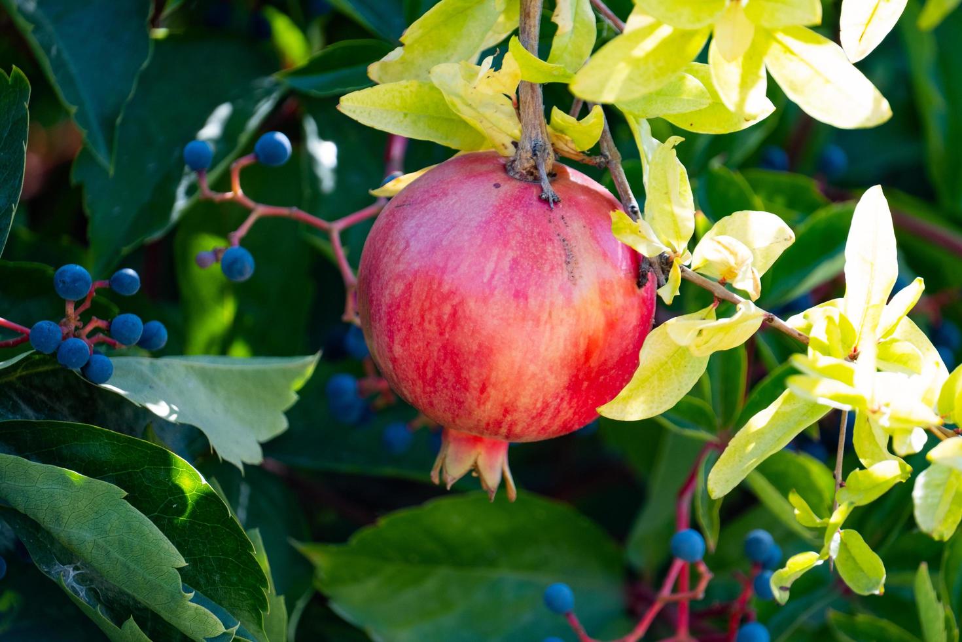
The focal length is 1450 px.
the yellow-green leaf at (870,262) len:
3.9 centimeters
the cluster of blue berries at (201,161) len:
4.4 centimeters
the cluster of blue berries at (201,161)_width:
3.0 centimeters
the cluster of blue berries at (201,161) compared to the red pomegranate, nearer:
the red pomegranate
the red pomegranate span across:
8.3 centimeters
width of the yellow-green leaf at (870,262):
1.2 centimeters
